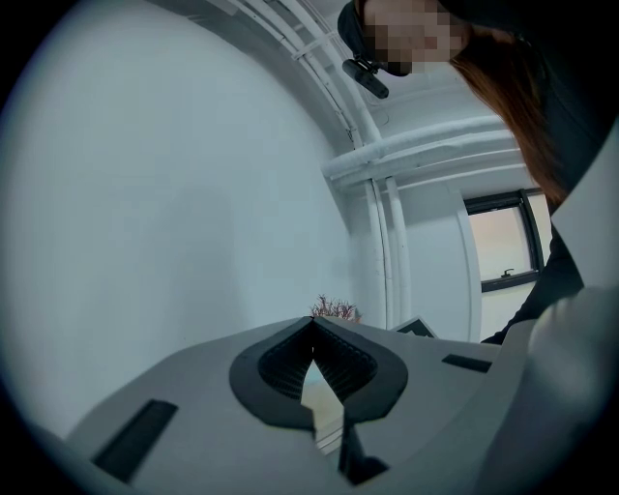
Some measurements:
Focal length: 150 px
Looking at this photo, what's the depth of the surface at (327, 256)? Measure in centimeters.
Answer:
Its depth is about 102.3 cm.
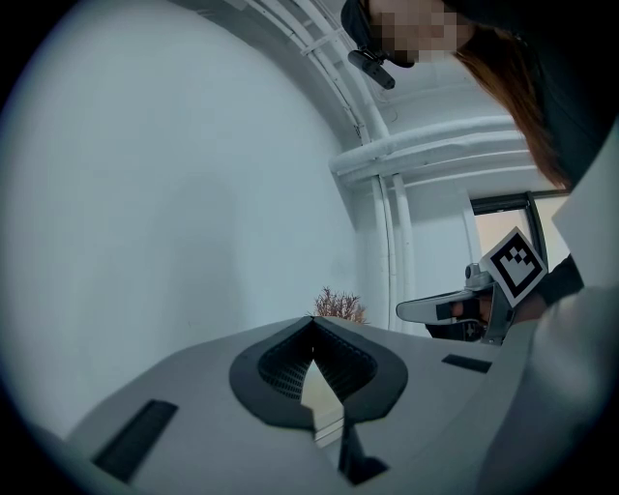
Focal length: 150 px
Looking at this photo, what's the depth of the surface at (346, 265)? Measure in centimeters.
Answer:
Its depth is about 118.0 cm.
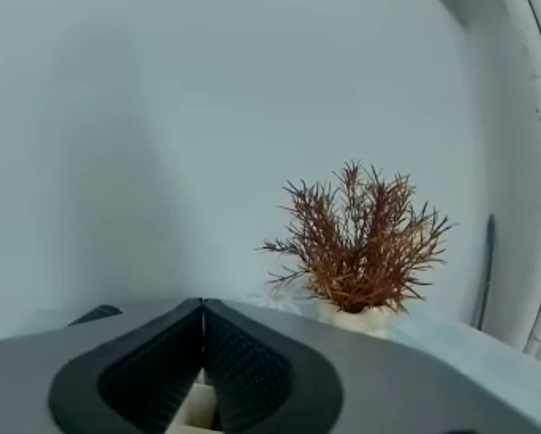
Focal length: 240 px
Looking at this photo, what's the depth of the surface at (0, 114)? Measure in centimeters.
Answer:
Its depth is about 29.2 cm.
